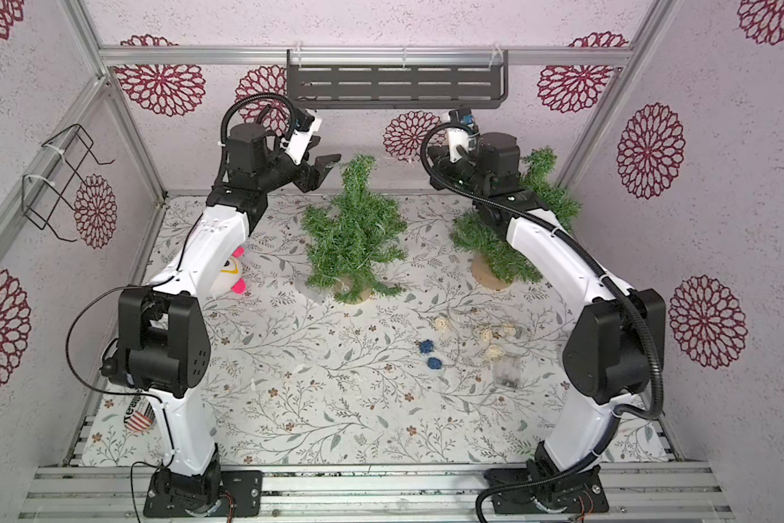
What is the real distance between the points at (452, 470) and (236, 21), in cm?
99.4
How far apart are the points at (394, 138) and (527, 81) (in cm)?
34.9
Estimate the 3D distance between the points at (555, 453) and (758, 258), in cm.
46.7
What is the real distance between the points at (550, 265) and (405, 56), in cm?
58.5
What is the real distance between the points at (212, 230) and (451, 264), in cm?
67.4
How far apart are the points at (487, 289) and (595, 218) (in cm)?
38.8
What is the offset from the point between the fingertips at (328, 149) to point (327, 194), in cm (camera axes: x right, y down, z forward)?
0.0, 9.2, -3.1
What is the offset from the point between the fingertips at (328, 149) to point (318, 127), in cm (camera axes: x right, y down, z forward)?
-1.3, -1.7, -10.6
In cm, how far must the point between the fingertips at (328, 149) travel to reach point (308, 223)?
15.2
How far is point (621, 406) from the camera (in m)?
0.545
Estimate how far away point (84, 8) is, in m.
0.871
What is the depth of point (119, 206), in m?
1.073
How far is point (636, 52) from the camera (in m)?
0.931
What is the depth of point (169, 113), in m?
1.077
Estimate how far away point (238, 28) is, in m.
0.912
